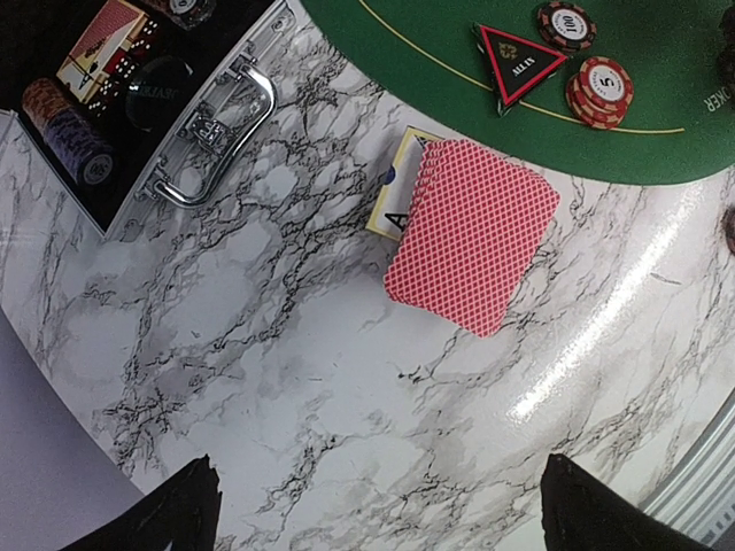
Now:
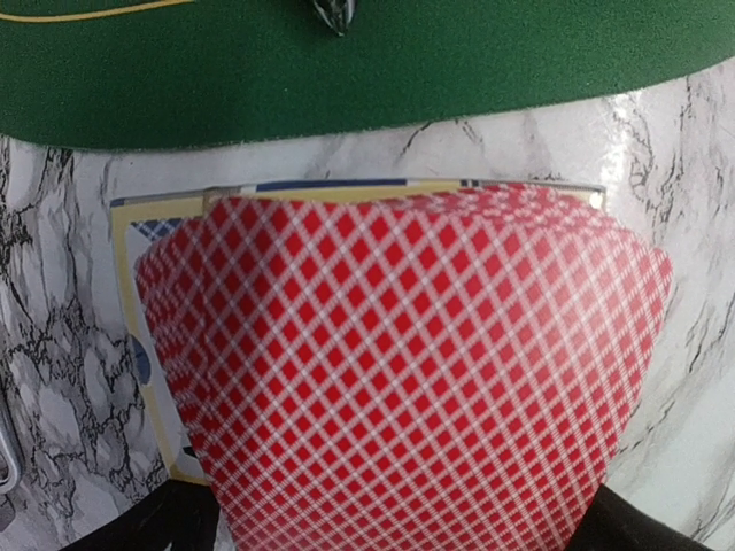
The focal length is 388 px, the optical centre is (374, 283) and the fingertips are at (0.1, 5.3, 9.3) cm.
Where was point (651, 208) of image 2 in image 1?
[575, 219]
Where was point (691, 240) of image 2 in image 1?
[589, 240]
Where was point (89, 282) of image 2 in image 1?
[360, 137]
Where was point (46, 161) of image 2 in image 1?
[367, 84]
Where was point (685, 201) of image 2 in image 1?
[591, 224]
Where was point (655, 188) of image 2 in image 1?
[579, 213]
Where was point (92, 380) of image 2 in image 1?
[326, 174]
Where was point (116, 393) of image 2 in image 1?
[337, 184]
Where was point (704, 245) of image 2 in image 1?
[595, 246]
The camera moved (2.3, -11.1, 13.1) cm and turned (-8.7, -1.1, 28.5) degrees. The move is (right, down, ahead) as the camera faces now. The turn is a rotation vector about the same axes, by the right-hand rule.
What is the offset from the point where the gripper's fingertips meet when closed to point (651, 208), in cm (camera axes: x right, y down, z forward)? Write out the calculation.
In image 1: (575, 219)
Lens distortion: too large to triangulate
Estimated depth ≈ 7.5 cm
Right of the camera ≈ 6.6 cm
Down from the camera ≈ -1.8 cm
Offset = (right, down, depth) − fingertips = (6.6, -1.8, 7.5) − (0.1, 5.3, 9.3) = (6.5, -7.1, -1.8) cm
Would closing now pinch that exact spot? no
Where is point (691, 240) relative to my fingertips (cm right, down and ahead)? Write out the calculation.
In image 1: (589, 240)
Lens distortion: too large to triangulate
Estimated depth ≈ 7.5 cm
Right of the camera ≈ 8.0 cm
Down from the camera ≈ -1.1 cm
Offset = (right, down, depth) − fingertips = (8.0, -1.1, 7.5) − (0.1, 5.3, 9.3) = (7.9, -6.4, -1.8) cm
Would closing now pinch that exact spot? no
